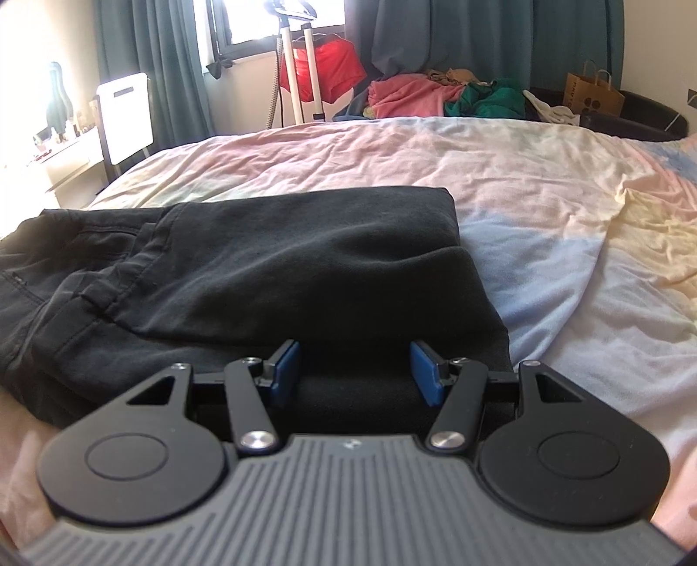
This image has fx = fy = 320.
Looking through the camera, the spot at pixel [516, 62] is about 4.1 ft away.
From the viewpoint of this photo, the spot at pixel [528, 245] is 0.9 ft away.
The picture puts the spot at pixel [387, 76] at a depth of 4.3 ft.
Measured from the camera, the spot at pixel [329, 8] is 4.0 ft away.
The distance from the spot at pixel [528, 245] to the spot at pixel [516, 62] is 5.1 ft.
